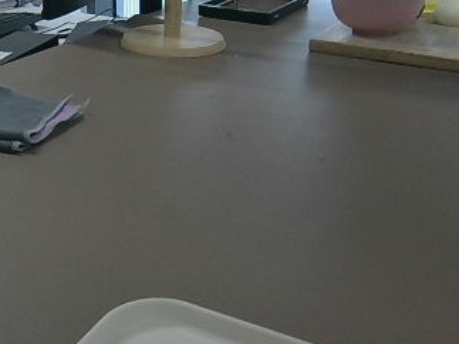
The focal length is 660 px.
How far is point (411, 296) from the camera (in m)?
0.396
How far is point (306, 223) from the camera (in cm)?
47.4
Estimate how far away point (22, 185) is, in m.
0.527
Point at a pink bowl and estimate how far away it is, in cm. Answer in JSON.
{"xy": [371, 16], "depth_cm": 90.4}
